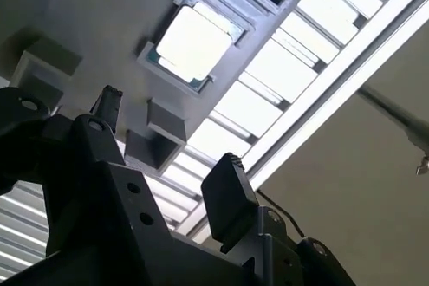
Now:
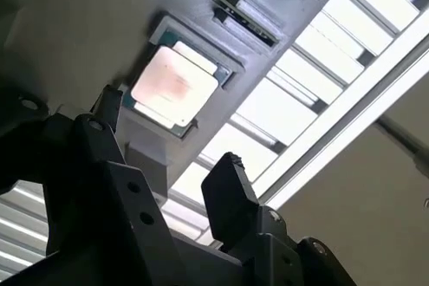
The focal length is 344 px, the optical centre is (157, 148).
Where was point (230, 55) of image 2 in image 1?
[242, 16]
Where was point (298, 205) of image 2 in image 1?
[298, 196]
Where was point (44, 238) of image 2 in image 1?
hidden
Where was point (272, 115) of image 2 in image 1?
[277, 74]
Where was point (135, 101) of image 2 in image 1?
[159, 56]
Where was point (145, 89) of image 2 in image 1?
[168, 45]
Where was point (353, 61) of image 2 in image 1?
[348, 24]
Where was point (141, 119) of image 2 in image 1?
[163, 73]
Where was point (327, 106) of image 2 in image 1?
[325, 65]
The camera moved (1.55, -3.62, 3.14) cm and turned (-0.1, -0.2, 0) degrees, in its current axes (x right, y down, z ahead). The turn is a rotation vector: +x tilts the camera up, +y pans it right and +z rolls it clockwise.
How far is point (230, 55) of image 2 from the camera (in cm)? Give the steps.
In image 1: (242, 16)
Lens distortion: small
Without the rotation = (242, 16) rotated by (0.1, 0.2, 0) degrees = (243, 15)
Shift in y = 15 - 55 = -40 px
Pixels from centre = 15 - 148 = -133 px
Depth = (focal length * move down - pixels from centre * move ahead) / shift = (344 * (-3.62) - (-133) * 3.14) / (-40) = (-1245.28 - (-417.62)) / (-40) = -827.66 / (-40) = 20.7 cm
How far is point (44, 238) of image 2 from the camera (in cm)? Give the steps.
In image 1: hidden, so can't triangulate
Depth ≈ 29.9 cm
